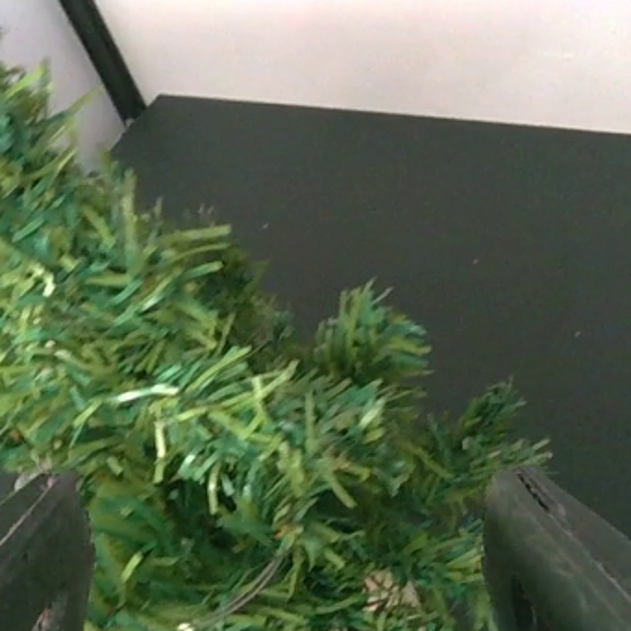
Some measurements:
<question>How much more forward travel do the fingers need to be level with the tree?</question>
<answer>Roughly 6.3 centimetres ahead of the tips.</answer>
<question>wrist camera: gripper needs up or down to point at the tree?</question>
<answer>Looks like down.</answer>
